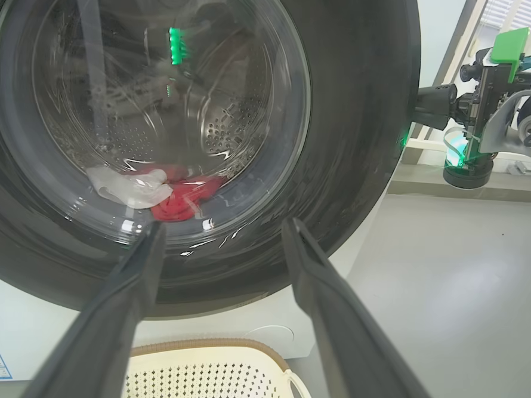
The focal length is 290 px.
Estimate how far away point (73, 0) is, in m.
0.257
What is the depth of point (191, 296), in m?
0.366
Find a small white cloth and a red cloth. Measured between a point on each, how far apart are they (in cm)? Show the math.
Small white cloth: pixel (139, 191), depth ≈ 40.4 cm
Red cloth: pixel (193, 191), depth ≈ 40.8 cm
Gap across the image ≈ 7.4 cm
Depth gap = 40.8 - 40.4 = 0.4 cm
Total distance = sqrt(gap across the image^2 + depth gap^2) = sqrt(7.4^2 + 0.4^2) = 7.4 cm
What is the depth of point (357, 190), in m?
0.319
